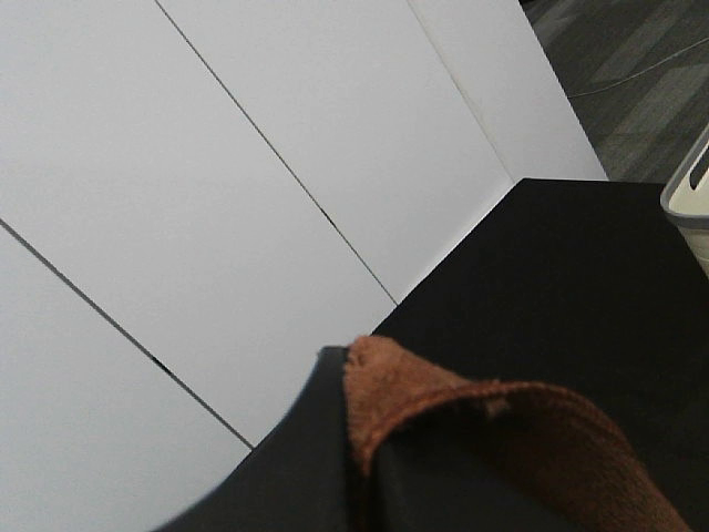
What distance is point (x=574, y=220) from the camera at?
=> 981 mm.
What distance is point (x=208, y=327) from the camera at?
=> 854 mm.
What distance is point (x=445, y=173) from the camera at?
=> 1087 mm.
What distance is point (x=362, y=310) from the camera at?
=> 993 mm.
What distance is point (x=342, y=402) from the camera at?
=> 92 mm.
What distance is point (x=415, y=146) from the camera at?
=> 1043 mm.
